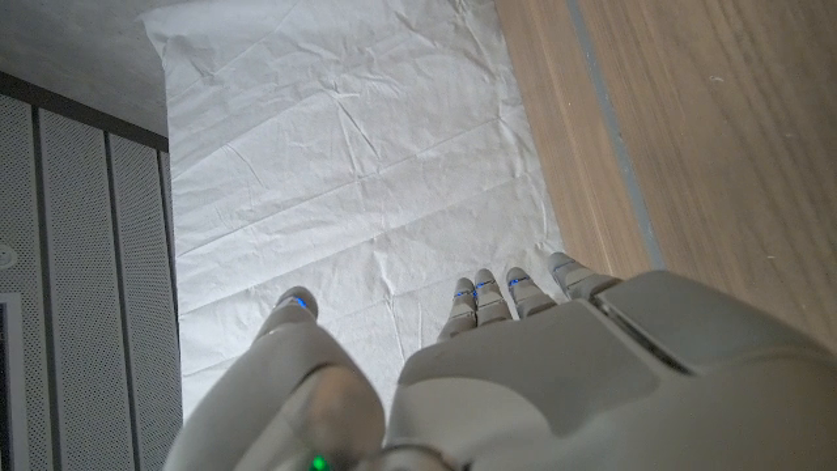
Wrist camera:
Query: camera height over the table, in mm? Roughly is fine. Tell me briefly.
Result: The camera is 125 mm above the table.
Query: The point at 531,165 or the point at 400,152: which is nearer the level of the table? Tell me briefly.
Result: The one that's lower is the point at 531,165.
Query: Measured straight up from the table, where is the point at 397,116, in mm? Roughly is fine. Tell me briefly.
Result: Measured up from the table, the point at 397,116 is at 230 mm.
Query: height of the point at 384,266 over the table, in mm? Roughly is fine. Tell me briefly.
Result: Relative to the table, the height of the point at 384,266 is 314 mm.
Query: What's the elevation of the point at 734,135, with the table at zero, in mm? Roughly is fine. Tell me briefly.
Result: The point at 734,135 is 0 mm above the table.
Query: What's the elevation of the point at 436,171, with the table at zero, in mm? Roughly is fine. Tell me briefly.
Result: The point at 436,171 is 179 mm above the table.
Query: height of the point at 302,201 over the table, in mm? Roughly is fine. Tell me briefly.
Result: Measured up from the table, the point at 302,201 is at 465 mm.
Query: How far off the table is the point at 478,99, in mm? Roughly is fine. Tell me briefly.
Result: Relative to the table, the height of the point at 478,99 is 72 mm.
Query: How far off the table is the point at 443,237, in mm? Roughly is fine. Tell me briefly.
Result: The point at 443,237 is 194 mm above the table.
